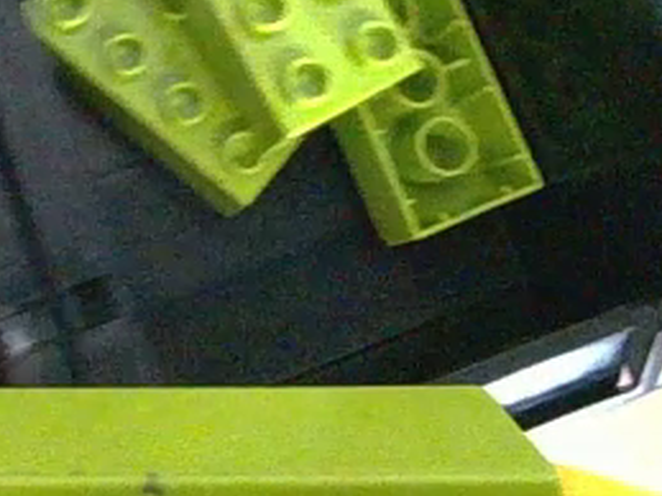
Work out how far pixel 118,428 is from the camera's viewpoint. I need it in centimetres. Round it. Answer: 8
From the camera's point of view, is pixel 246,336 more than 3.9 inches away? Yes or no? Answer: Yes.
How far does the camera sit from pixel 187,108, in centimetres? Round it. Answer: 21
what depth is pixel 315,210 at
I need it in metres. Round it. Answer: 0.24
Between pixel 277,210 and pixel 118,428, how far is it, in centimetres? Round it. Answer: 15
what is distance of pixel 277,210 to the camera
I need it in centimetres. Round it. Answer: 23
